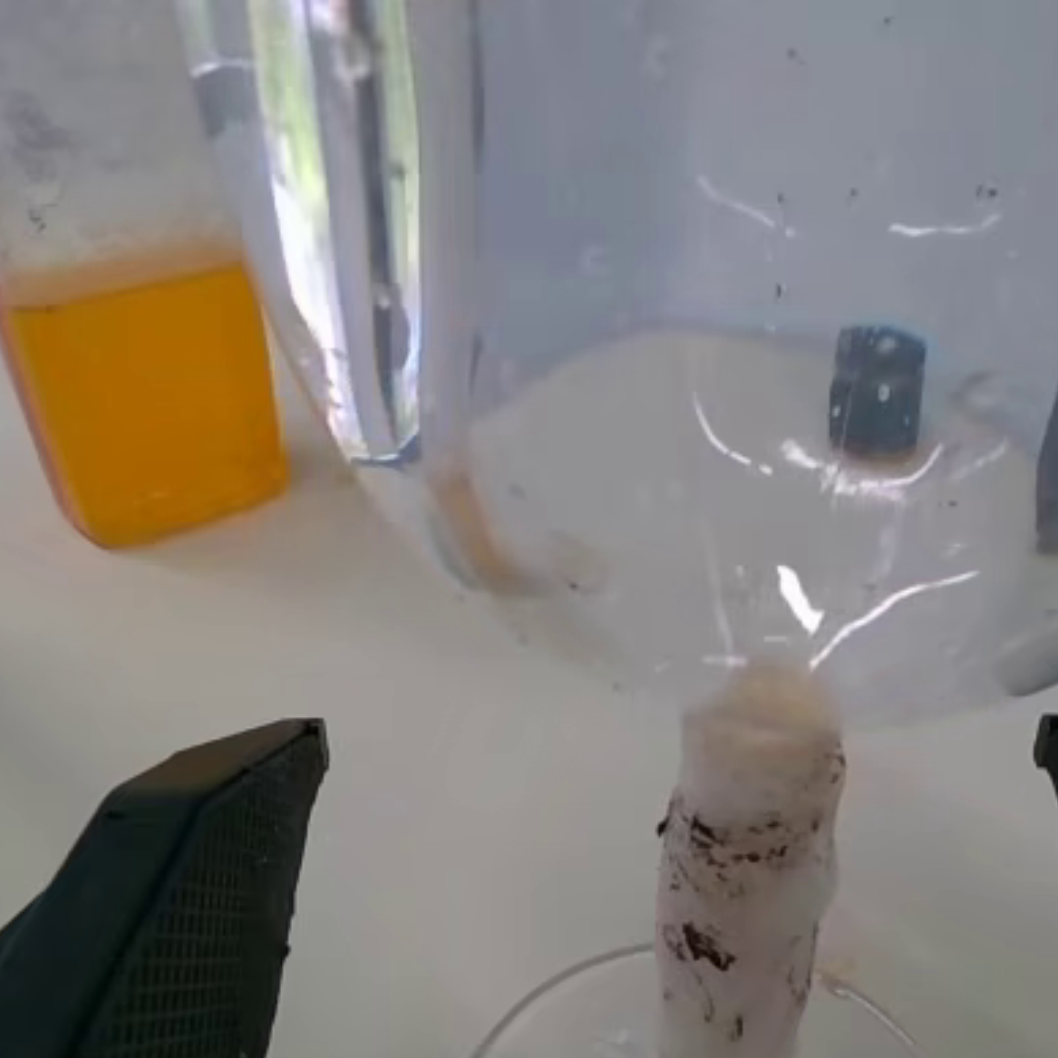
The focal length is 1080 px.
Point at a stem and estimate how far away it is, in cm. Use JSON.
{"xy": [749, 863], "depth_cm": 8.5}
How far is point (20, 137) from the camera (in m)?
0.221
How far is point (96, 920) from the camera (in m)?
0.063
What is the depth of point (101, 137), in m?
0.229
